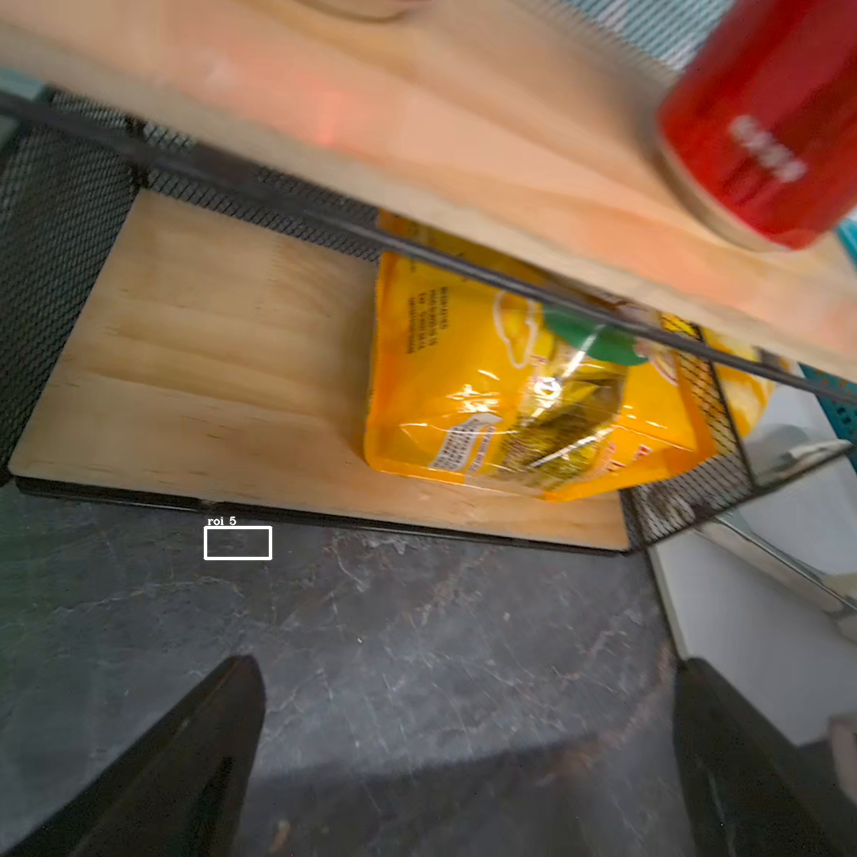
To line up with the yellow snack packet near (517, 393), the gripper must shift right.
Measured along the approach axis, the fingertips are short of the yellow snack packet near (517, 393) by 13.5 cm.
